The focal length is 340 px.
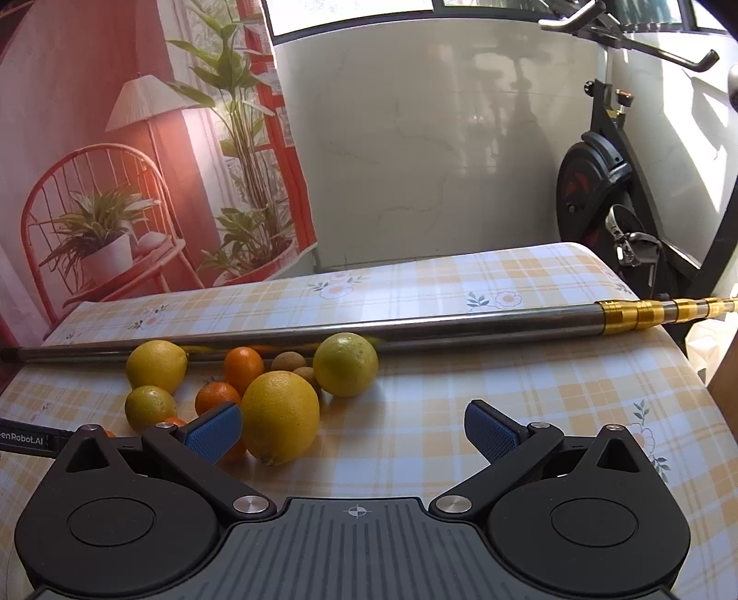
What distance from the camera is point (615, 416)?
0.19 meters

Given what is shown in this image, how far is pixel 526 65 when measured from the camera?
2.906 ft

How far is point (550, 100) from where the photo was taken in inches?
37.26

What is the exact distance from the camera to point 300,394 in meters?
0.21

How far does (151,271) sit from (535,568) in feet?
3.08

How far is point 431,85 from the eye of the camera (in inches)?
39.52

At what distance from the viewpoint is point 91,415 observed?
11.32 inches

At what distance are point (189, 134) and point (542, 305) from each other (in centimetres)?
91.4

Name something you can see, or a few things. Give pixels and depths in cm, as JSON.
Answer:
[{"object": "pole", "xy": [414, 325], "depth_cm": 27.2}, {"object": "exercise bike", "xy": [599, 184], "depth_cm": 70.7}, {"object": "lemon", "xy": [279, 418], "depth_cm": 19.9}, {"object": "green-yellow citrus", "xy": [346, 364], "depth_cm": 23.9}]

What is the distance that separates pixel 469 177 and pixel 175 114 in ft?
3.41

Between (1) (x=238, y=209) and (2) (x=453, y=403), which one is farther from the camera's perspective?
(1) (x=238, y=209)

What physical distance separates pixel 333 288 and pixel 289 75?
1080 millimetres

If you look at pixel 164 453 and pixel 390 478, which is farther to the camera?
pixel 390 478

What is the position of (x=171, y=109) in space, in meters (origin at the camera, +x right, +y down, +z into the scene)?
(-0.475, -0.559, 0.679)

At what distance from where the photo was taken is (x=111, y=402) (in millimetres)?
301

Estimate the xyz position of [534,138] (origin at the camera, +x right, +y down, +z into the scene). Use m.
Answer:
(0.696, -0.713, 1.054)

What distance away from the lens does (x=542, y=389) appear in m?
0.23

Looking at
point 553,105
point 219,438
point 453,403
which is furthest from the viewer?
point 553,105
